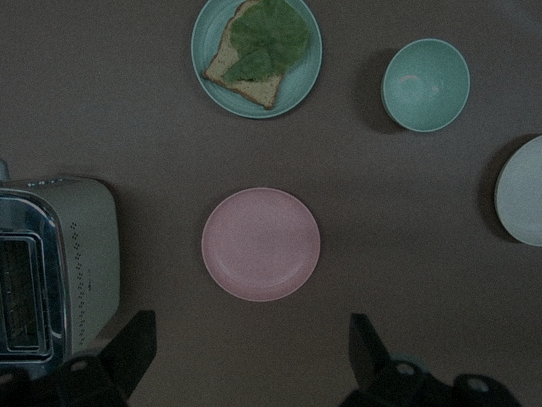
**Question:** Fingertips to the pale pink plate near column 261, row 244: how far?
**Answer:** About 405 millimetres.

